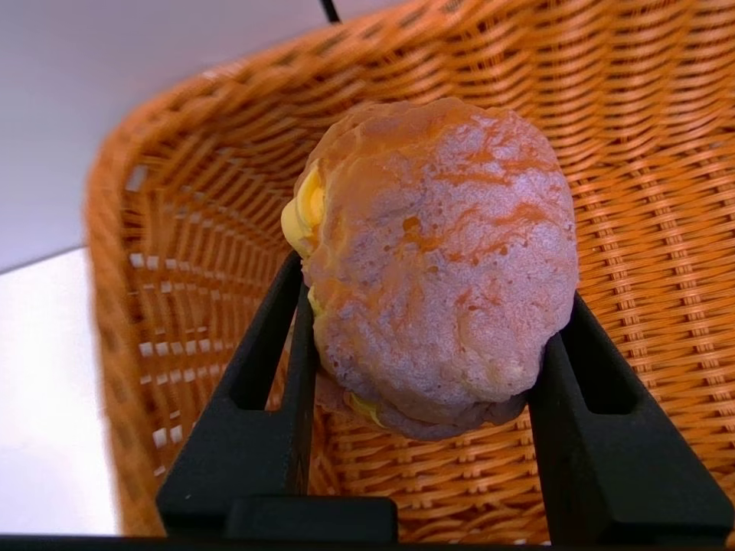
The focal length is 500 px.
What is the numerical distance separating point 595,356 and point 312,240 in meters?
0.064

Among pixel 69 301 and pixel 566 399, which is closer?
pixel 566 399

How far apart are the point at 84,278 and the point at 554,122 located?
0.231 meters

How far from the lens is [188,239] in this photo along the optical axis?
0.543 feet

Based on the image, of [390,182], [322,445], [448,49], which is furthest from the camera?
[322,445]

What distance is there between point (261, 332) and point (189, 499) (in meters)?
0.039

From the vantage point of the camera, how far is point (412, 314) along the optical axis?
87mm

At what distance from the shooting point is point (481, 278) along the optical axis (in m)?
0.086

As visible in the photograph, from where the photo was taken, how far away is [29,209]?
0.208 meters

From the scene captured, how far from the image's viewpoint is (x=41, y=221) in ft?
0.723

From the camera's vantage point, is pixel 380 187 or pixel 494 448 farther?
pixel 494 448

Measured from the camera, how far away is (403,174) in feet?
0.293

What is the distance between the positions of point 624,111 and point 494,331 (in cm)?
13.4

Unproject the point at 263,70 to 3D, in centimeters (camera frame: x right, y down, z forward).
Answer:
(-3.0, -6.0, 14.5)

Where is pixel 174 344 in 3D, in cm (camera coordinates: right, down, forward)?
(-5.9, 2.1, 15.1)

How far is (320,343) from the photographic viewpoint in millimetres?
96

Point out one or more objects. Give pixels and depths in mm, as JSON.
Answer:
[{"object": "tan crackled bun", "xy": [439, 263], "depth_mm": 86}]

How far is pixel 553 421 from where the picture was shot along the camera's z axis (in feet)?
0.293
